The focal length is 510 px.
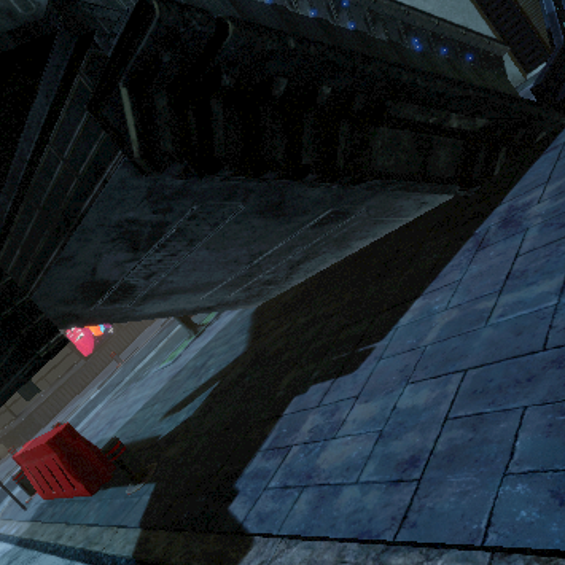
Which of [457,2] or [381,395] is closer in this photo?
[381,395]

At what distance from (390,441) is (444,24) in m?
4.65

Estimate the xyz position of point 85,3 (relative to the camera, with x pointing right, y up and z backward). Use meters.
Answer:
(-1.17, 1.61, -2.99)

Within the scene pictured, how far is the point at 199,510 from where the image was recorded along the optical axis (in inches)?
148

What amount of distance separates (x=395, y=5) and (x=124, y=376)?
12237 millimetres

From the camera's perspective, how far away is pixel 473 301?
12.6 ft

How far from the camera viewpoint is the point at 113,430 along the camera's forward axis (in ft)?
28.3

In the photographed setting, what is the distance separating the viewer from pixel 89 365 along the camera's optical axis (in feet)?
69.8

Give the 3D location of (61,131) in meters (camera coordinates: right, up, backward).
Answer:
(-1.57, 1.06, -3.50)

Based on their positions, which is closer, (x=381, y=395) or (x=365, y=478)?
(x=365, y=478)

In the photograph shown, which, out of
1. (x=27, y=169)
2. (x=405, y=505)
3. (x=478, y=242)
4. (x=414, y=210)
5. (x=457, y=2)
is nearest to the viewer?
(x=405, y=505)

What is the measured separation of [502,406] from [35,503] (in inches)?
322

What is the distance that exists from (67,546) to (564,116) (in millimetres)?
6958

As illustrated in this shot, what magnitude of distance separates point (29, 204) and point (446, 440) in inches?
145

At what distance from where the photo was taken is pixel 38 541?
613 centimetres

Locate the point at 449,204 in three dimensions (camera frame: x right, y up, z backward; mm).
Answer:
(1826, 839, -6346)

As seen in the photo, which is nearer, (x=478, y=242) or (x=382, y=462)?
(x=382, y=462)

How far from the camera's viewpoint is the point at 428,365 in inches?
136

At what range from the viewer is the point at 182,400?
709 cm

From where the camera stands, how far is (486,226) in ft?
16.2

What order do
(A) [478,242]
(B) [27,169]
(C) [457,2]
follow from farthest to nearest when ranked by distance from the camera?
(C) [457,2] → (A) [478,242] → (B) [27,169]

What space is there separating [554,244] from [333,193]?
2.00 m

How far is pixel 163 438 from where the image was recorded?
6.09 meters
